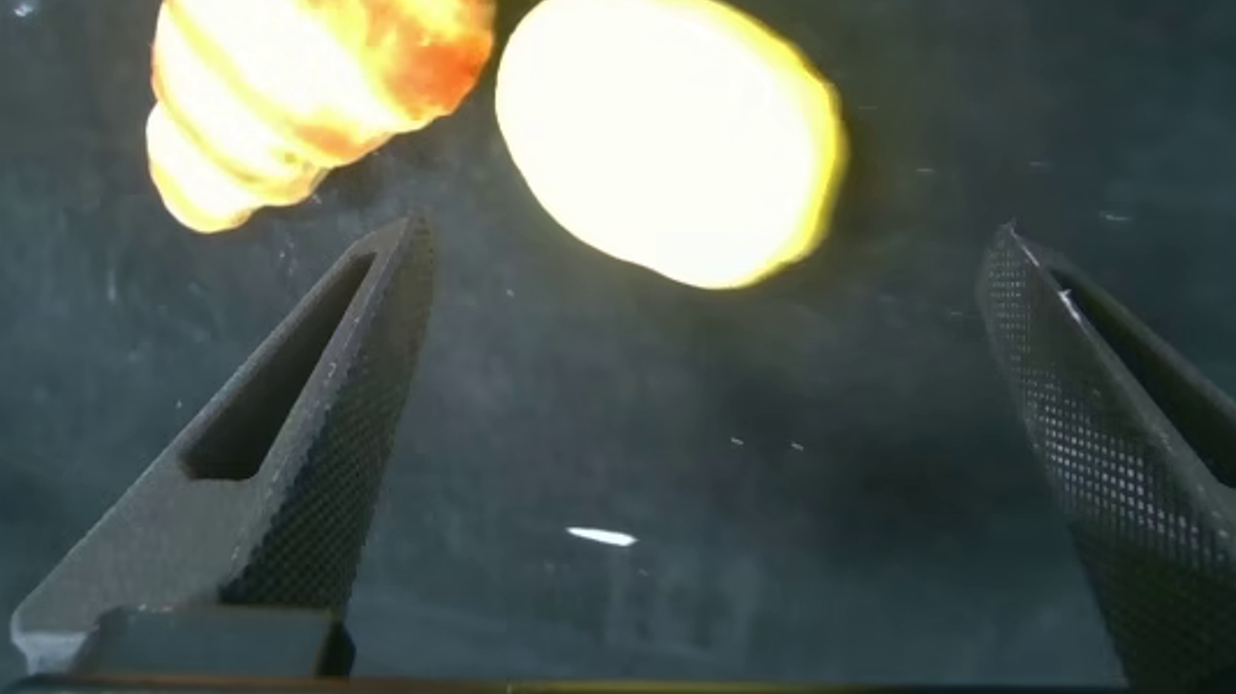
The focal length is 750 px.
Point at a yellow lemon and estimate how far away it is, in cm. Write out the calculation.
Position in the image: (667, 112)
Opposite edges: (501, 66), (832, 191)
Size in the image = sqrt((832 - 501)^2 + (191 - 66)^2) = 354 px
True size ≈ 7.5 cm
Distance = focal length * true size / size in the image = 750 * 7.5 / 354 = 15.9 cm
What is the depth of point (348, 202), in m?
0.223
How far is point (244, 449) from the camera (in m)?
0.086
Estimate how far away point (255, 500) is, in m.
0.076
